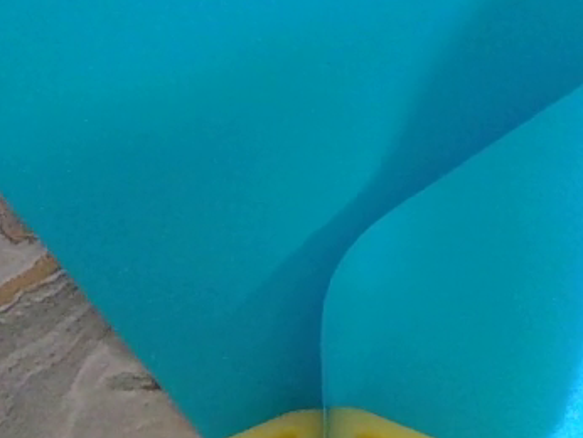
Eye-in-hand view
Input: What is the distance between the camera and the surface at (523, 406)? [inches] Just the number.
Output: 3.9
Input: What's the depth of the surface at (385, 226) in this frame? [inches] Just the number.
Output: 3.7
Input: does the surface at (262, 334) sit further than 6 inches away from the lens
Output: No
